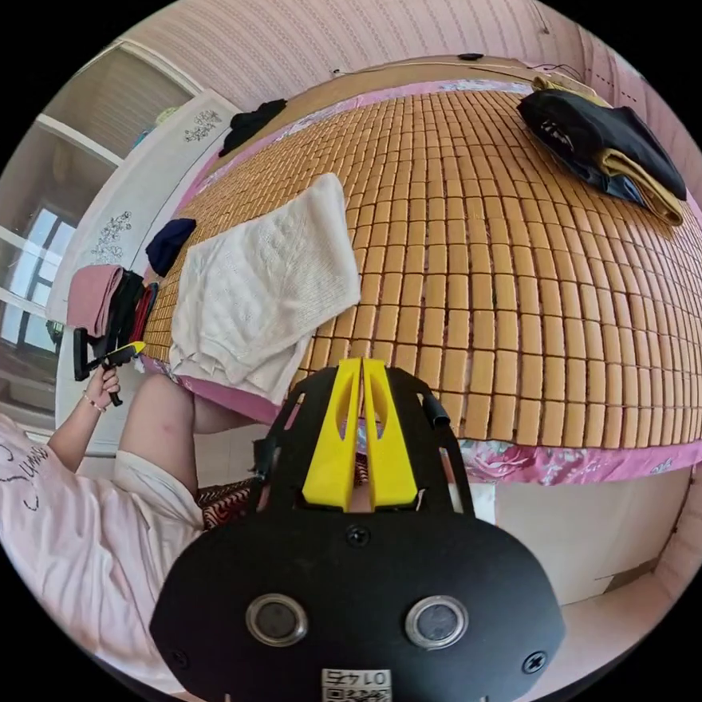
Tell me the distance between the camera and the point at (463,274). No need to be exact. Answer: About 9 in
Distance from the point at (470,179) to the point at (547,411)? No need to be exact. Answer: About 13 in
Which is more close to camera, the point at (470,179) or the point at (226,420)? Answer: The point at (470,179)
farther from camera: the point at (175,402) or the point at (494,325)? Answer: The point at (175,402)
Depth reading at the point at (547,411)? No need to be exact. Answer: About 6 in
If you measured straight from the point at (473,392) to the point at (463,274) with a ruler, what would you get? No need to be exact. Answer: About 5 in
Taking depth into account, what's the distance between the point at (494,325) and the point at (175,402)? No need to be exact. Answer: About 29 in
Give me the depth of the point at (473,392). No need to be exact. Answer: About 8 in
